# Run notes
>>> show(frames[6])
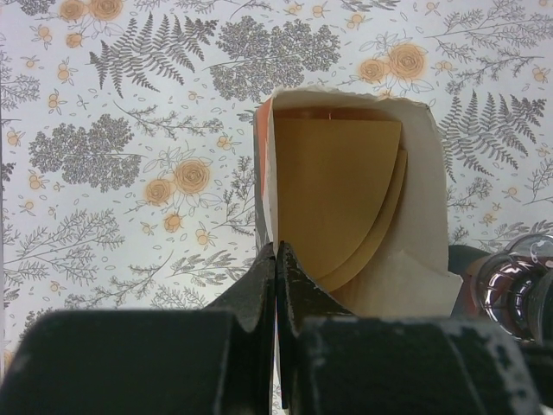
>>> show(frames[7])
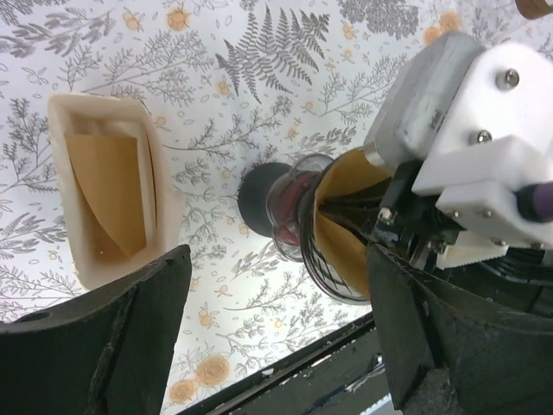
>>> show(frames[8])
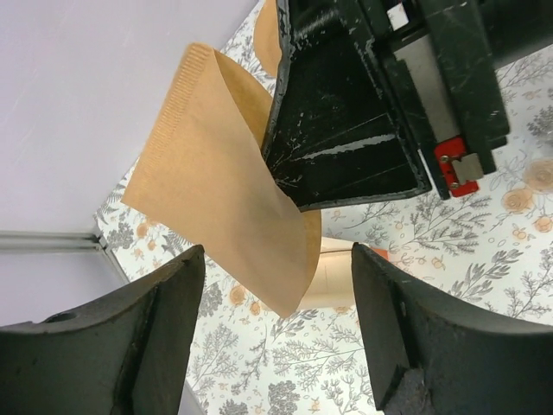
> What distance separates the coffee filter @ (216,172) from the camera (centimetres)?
14.4 cm, roughly.
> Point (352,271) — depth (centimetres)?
14.5 cm, roughly.
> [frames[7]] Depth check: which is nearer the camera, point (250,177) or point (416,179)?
I'd say point (416,179).
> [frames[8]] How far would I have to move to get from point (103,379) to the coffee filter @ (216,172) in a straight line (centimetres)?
roughly 9.4 cm
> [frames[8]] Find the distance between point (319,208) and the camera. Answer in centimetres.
Somewhere near 14.3 cm.
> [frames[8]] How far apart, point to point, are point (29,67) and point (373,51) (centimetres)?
Roughly 54.5 cm in a straight line.
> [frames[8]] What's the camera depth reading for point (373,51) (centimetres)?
The depth is 9.0 cm.
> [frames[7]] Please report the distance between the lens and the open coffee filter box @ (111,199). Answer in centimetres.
It's 28.7 cm away.
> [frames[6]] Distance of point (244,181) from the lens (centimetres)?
Approximately 37.6 cm.
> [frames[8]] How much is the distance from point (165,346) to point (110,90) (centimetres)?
About 57.2 cm.
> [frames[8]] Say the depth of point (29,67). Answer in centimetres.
It's roughly 46.0 cm from the lens.
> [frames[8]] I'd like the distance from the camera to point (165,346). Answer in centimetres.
Estimated at 9.7 cm.
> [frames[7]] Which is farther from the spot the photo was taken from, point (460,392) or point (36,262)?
I'd go with point (36,262).
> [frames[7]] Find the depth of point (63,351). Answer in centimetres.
Its depth is about 6.2 cm.
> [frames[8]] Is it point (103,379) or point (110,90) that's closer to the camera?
Point (103,379), I think.
